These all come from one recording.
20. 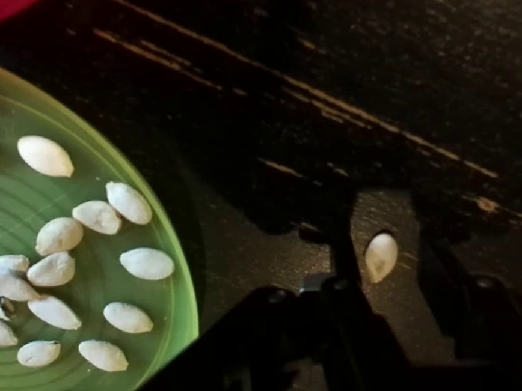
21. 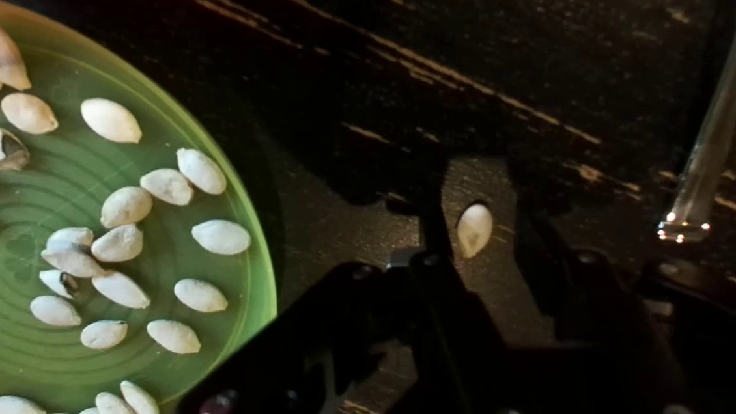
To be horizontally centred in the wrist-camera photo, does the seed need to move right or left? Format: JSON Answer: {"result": "right"}
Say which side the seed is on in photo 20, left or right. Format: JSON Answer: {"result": "left"}
